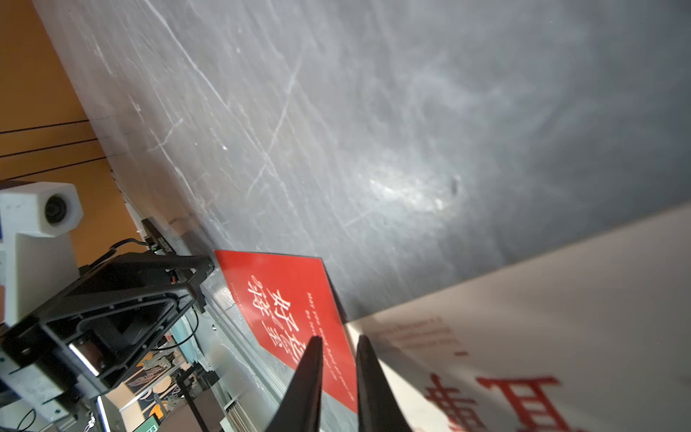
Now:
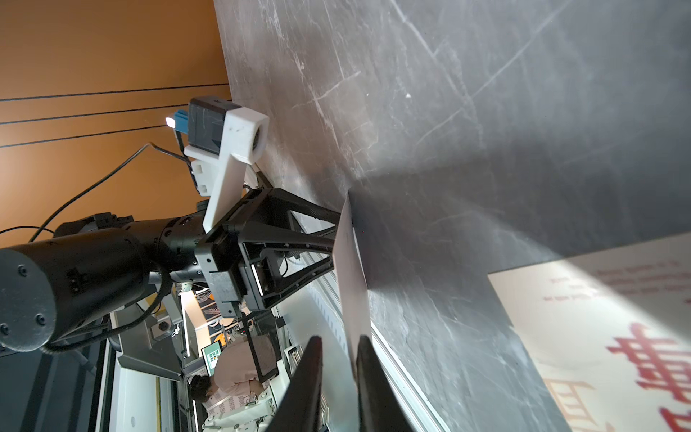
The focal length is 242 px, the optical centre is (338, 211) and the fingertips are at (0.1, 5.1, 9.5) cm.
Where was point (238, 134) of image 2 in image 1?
[20, 210]
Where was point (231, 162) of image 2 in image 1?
[23, 241]
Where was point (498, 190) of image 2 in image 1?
[315, 247]
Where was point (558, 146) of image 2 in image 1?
[338, 206]
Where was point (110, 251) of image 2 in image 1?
out of view
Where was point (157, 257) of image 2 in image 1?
out of view
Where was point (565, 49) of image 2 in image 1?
[312, 111]
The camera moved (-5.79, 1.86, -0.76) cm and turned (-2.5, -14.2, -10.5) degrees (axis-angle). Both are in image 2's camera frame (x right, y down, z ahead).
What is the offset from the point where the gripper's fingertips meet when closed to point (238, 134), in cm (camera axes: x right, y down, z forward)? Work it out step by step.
In image 1: (20, 210)
Lens distortion: small
With the camera's turn undone = (20, 210) rotated by (2.5, 14.2, 10.5) degrees = (149, 160)
Shift in x = 149 − 238 = -89 px
Pixels from centre = 149 − 338 = -189 px
Depth = (focal length × move right − pixels from centre × move ahead) ÷ shift = (242 × (-5.79) − (-189) × (-0.76)) ÷ (-89) = (-1401.18 − 143.64) ÷ (-89) = -1544.82 ÷ (-89) = 17.4 cm
Right of the camera ≈ -7.1 cm
Down from the camera ≈ -5.1 cm
From the fingertips = (right, down, depth) − fingertips = (-7.1, -5.1, 17.4) − (0.1, 5.1, 9.5) = (-7.2, -10.2, 7.9) cm
Would the fingertips close on that exact spot? no
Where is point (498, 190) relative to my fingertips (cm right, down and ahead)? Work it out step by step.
In image 1: (315, 247)
Lens distortion: small
With the camera's turn undone = (315, 247) rotated by (2.5, 14.2, 10.5) degrees = (370, 237)
Shift in x = 370 − 498 = -128 px
Pixels from centre = 370 − 338 = 32 px
Depth = (focal length × move right − pixels from centre × move ahead) ÷ shift = (242 × (-5.79) − 32 × (-0.76)) ÷ (-128) = (-1401.18 − (-24.32)) ÷ (-128) = -1376.86 ÷ (-128) = 10.8 cm
Right of the camera = (x − centre x) × depth ÷ focal length = (498 − 338) × 10.8 ÷ 242 = 7.1 cm
Down from the camera = (y − centre y) × depth ÷ focal length = (190 − 211) × 10.8 ÷ 242 = -0.9 cm
From the fingertips = (right, down, depth) − fingertips = (7.1, -0.9, 10.8) − (0.1, 5.1, 9.5) = (7.0, -6.0, 1.3) cm
Would the fingertips close on that exact spot? no
